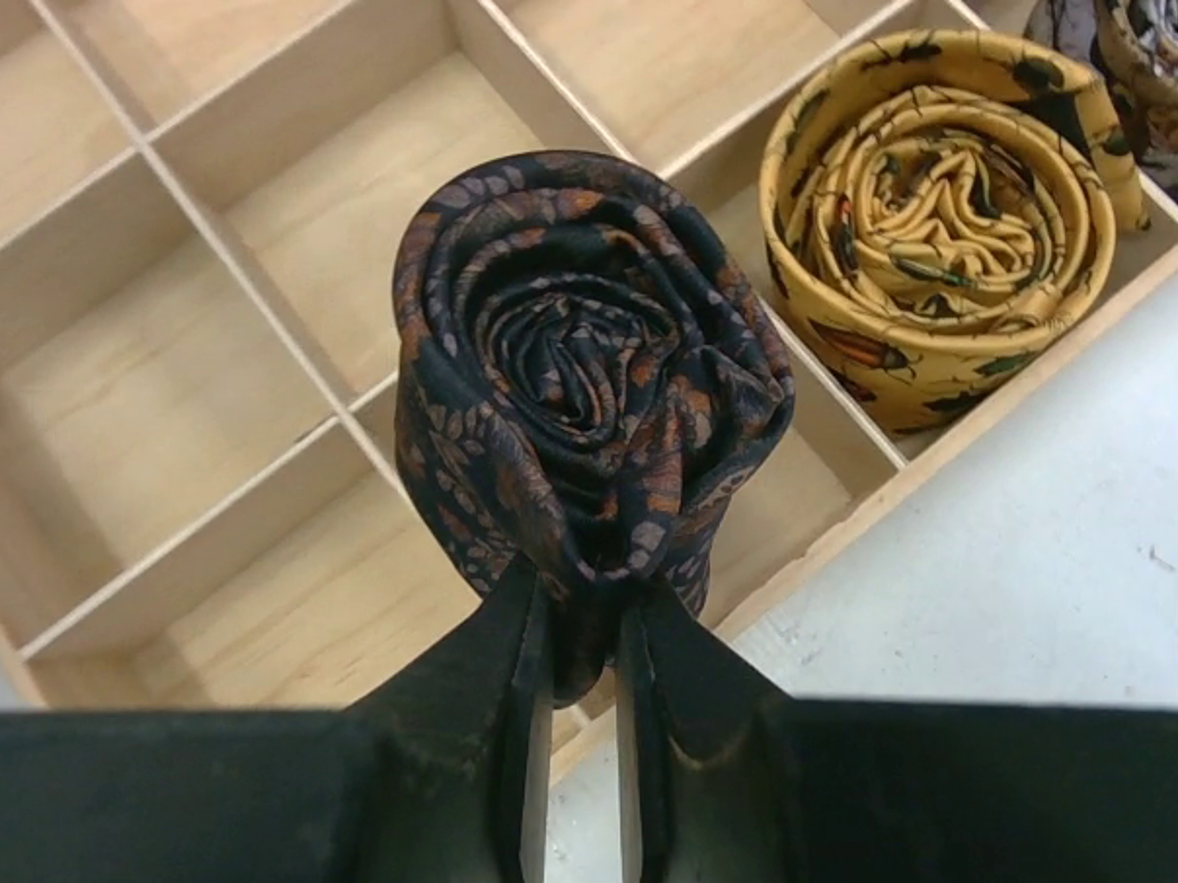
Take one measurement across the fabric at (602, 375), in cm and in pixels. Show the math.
Real span ≈ 6.6 cm
Edge pixels: (418, 507), (744, 275)
Span in pixels = √((744 − 418)² + (507 − 275)²) = 400 px
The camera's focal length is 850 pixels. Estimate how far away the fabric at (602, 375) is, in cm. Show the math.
Depth = focal length × real span ÷ span in pixels = 850 × 6.6 ÷ 400 = 14.0 cm
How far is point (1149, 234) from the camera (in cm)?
23.9
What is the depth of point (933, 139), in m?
0.242
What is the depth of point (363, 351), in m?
0.284
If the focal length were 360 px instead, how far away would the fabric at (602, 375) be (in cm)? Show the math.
Depth = focal length × real span ÷ span in pixels = 360 × 6.6 ÷ 400 = 5.9 cm
